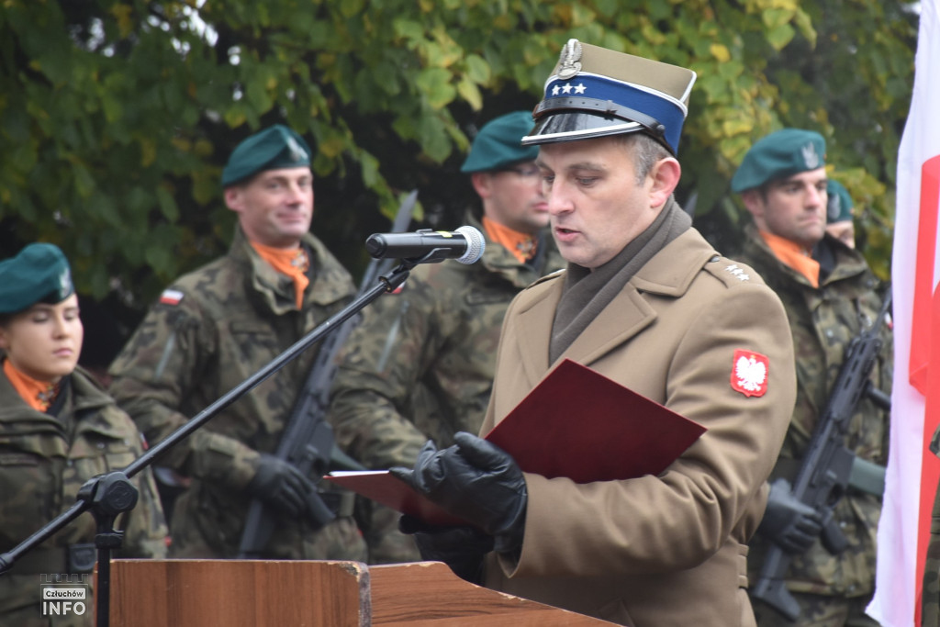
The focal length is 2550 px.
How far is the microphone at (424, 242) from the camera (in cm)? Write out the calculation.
Edge pixels: (365, 245), (485, 245)
Physical span parallel to the image plane: about 25.7 cm
Apparent span = 485 - 365 = 120 px
Depth = focal length * physical span / apparent span = 2550 * 25.7 / 120 = 546.1 cm
